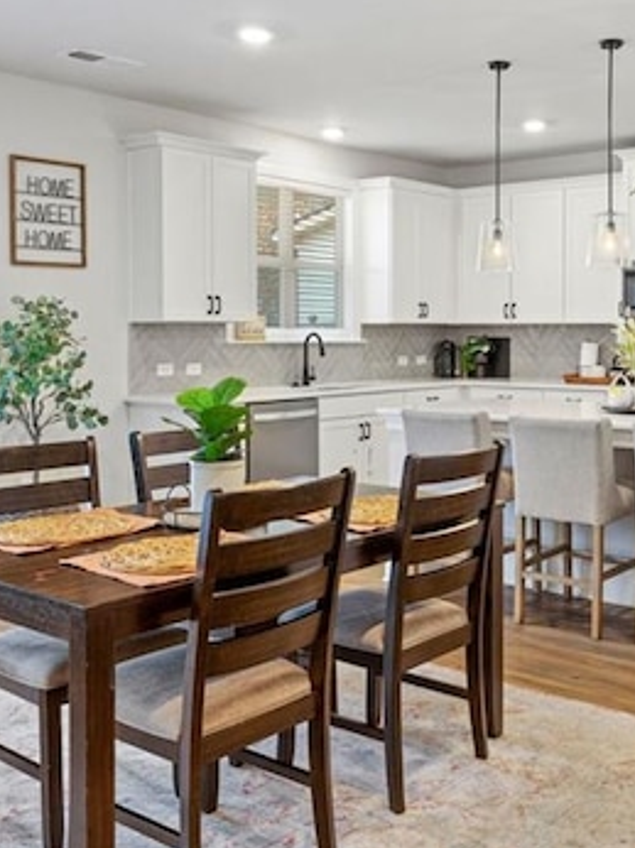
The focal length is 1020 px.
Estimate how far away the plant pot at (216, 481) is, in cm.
271.5
